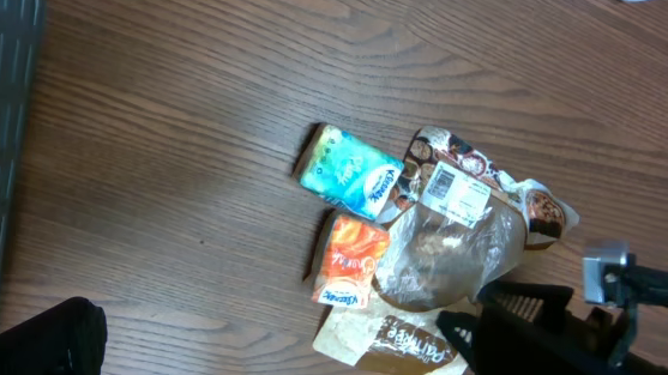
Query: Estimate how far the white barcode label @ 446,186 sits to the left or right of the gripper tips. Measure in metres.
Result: right by 0.138 m
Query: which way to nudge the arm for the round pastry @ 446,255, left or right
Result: right
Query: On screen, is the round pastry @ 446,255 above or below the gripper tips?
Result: above
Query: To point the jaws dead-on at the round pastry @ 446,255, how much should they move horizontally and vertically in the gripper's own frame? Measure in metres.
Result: right by 0.143 m, down by 0.138 m
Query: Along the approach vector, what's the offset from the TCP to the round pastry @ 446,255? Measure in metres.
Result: 0.213 m
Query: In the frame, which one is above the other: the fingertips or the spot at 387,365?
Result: the fingertips
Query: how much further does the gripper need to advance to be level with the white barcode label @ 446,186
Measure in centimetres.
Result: 22.9 cm
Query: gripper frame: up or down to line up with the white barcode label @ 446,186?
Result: down
